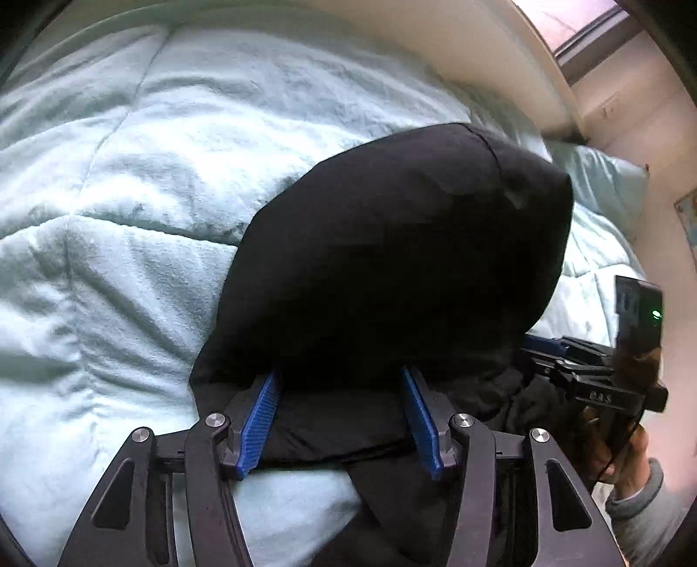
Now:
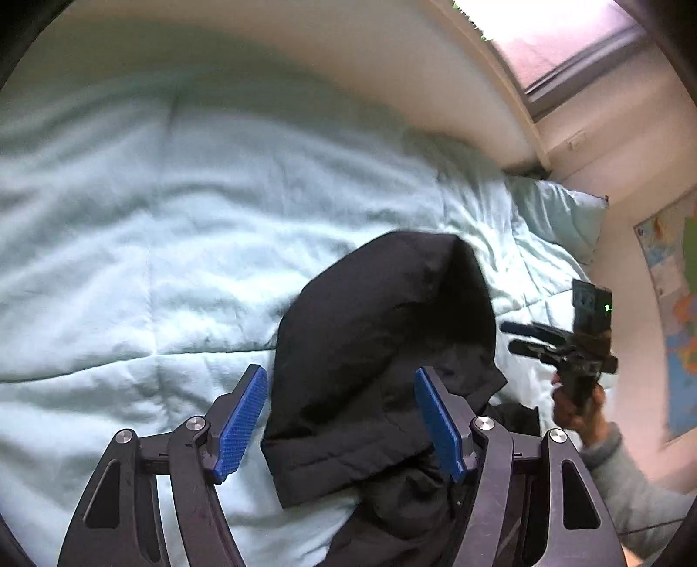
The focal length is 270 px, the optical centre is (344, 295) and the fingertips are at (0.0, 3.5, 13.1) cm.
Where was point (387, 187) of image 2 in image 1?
[411, 106]
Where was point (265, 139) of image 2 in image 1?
[267, 48]
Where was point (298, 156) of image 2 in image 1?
[303, 62]
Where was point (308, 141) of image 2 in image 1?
[316, 51]
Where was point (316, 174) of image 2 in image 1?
[325, 78]
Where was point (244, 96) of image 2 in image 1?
[248, 20]
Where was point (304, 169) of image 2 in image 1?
[310, 73]
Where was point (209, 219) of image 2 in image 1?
[189, 104]
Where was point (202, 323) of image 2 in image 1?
[140, 189]
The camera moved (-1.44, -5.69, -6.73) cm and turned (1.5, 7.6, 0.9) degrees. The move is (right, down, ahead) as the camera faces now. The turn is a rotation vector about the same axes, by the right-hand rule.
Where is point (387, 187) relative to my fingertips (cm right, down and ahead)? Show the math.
In image 1: (411, 106)
Lens distortion: too large to triangulate
Depth ≈ 30.3 cm
Right of the camera ≈ 5.2 cm
Down from the camera ≈ -13.0 cm
Offset = (right, down, depth) - fingertips = (5.2, -13.0, 30.3) - (0.0, 3.5, 13.1) = (5.2, -16.5, 17.2) cm
Between the fingers? no
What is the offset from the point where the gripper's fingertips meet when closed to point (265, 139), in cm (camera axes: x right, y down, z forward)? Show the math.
In image 1: (267, 48)
Lens distortion: too large to triangulate
Depth ≈ 21.2 cm
Right of the camera ≈ -7.3 cm
Down from the camera ≈ -14.4 cm
Offset = (right, down, depth) - fingertips = (-7.3, -14.4, 21.2) - (0.0, 3.5, 13.1) = (-7.3, -17.9, 8.1) cm
Between the fingers? no
